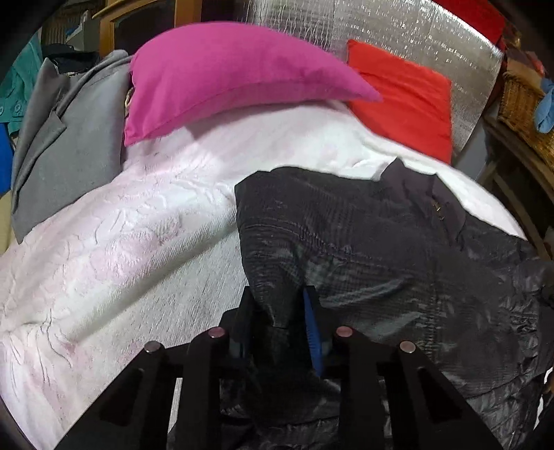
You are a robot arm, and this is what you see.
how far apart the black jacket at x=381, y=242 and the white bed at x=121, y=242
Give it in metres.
0.24m
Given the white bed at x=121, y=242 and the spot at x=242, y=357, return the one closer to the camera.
It's the spot at x=242, y=357.
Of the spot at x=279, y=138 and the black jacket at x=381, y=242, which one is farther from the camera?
I'd go with the spot at x=279, y=138.
